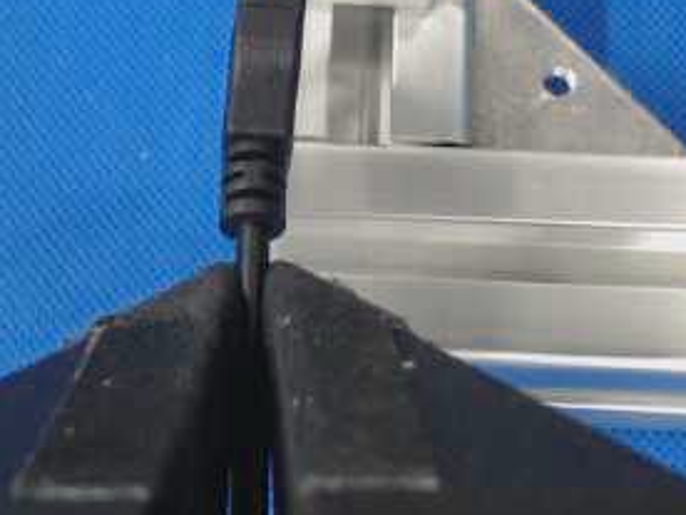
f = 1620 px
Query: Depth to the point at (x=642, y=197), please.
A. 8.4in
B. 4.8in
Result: A.
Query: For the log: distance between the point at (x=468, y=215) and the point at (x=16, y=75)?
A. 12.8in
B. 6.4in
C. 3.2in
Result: C.
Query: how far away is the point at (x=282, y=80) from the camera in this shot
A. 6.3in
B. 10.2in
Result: A.
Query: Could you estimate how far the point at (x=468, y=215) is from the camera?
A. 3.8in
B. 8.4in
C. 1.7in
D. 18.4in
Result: B.
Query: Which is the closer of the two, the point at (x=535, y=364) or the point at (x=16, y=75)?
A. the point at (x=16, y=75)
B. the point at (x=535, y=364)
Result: B.
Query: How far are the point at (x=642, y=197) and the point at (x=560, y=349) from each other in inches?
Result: 0.9in
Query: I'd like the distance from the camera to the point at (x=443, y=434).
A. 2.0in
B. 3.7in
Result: B.
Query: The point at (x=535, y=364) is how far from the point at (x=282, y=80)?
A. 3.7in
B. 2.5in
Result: B.
